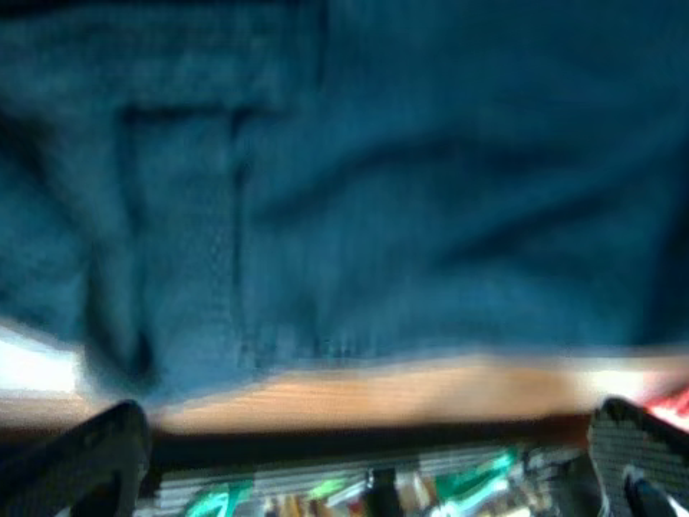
Input: I'm trying to figure out if the spot at pixel (590,154) or the spot at pixel (659,407) is closer to the camera. Which?
(A) the spot at pixel (590,154) (B) the spot at pixel (659,407)
Output: (A)
Input: Tell me how far into the scene the spot at pixel (404,223) sits, measured from the camera.
(A) 3 in (B) 1 in (C) 2 in (D) 5 in
Output: (D)
Input: Please report the distance between the lens and the spot at pixel (128,48).
(A) 3 in (B) 4 in (C) 1 in (D) 2 in
Output: (A)
Input: Find the distance between the spot at pixel (325,428) and the camera.
(A) 3 in (B) 6 in (C) 4 in (D) 10 in
Output: (D)
Input: From the camera's point of view, which is nearer: the spot at pixel (503,366) or the spot at pixel (30,181)?
(A) the spot at pixel (503,366) (B) the spot at pixel (30,181)
Output: (B)
Input: Tell me the distance between the spot at pixel (325,428) and the spot at pixel (404,223).
(A) 4 in (B) 6 in
Output: (B)
